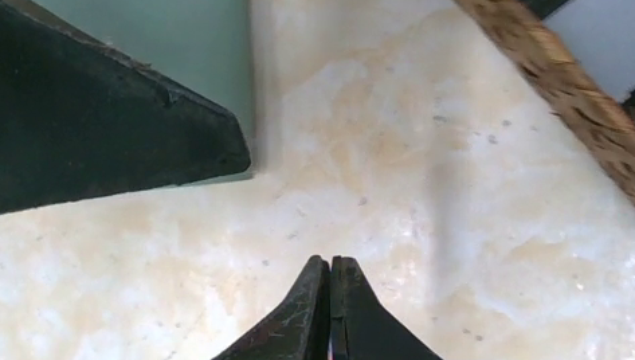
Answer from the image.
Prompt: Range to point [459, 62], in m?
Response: ~0.213 metres.

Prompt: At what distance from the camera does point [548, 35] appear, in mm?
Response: ~129 millimetres.

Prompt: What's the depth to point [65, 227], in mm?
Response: ~280 millimetres.

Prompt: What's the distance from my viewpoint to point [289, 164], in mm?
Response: ~239 millimetres.

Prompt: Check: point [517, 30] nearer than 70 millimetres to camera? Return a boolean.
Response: False

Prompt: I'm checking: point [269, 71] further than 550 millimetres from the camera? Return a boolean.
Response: False

